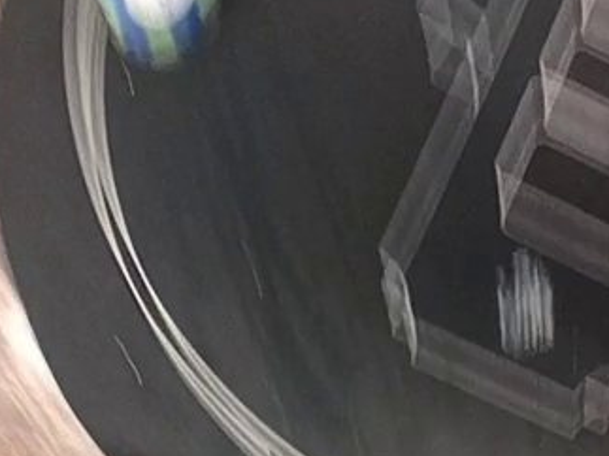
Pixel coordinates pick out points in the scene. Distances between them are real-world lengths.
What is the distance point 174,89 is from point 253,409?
102 mm

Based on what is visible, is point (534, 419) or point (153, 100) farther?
point (153, 100)

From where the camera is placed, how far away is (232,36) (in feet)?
0.64

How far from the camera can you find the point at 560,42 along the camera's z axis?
6.97 inches

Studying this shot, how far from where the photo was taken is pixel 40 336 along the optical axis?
20.4 centimetres

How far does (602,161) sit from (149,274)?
141mm

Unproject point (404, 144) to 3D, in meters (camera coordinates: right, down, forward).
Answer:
(0.029, -0.024, 0.184)

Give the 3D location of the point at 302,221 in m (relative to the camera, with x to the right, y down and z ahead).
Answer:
(-0.001, -0.002, 0.189)

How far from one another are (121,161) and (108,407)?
3.13 inches

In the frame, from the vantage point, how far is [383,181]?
0.18m

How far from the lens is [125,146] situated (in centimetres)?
19.9

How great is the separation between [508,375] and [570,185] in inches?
2.31

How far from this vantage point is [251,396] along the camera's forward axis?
19.1 centimetres

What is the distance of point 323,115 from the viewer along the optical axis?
0.19 m

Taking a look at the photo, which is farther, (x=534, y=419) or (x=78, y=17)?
(x=78, y=17)

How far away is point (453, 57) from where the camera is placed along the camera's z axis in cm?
18.2

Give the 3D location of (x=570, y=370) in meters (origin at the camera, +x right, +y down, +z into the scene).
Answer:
(0.078, 0.041, 0.175)

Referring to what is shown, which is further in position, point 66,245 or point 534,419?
point 66,245

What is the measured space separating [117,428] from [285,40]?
134 millimetres

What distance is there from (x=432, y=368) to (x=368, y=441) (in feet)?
0.10

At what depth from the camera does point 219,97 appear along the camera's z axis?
19.4 cm
